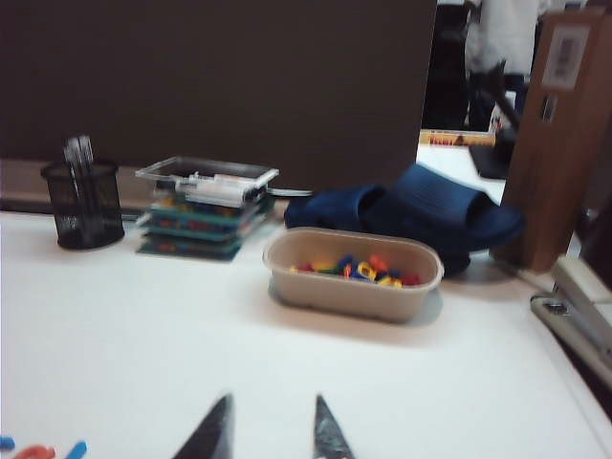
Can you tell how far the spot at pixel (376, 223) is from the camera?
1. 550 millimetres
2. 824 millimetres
1.
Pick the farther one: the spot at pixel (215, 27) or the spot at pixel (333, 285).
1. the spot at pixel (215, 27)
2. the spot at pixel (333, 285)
1.
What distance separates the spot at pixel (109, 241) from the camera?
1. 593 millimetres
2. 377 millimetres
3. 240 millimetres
1.
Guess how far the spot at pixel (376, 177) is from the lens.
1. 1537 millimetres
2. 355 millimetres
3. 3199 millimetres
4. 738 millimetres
4.
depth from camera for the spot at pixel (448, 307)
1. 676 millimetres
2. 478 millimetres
2.
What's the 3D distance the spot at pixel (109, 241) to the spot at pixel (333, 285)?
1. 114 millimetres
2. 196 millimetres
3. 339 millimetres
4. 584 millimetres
3.
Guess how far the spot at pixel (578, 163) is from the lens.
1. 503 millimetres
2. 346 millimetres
1.
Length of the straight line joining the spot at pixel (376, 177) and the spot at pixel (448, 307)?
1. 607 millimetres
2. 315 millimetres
2.
